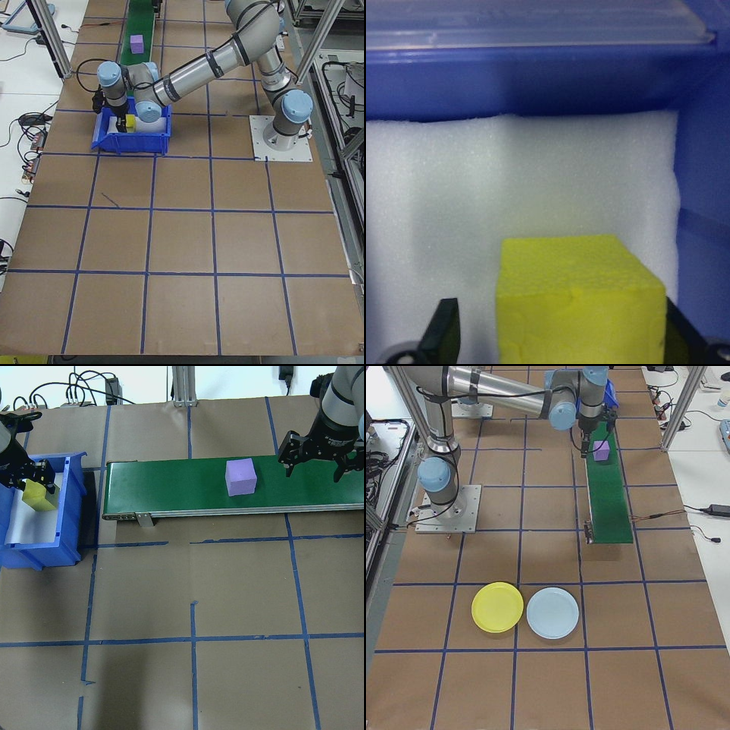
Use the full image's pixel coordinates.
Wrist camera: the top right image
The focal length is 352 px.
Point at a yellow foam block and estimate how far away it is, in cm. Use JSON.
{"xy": [579, 301], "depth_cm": 12.2}
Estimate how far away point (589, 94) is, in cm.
16.1
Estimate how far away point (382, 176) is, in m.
0.166
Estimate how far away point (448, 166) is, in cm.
17.0
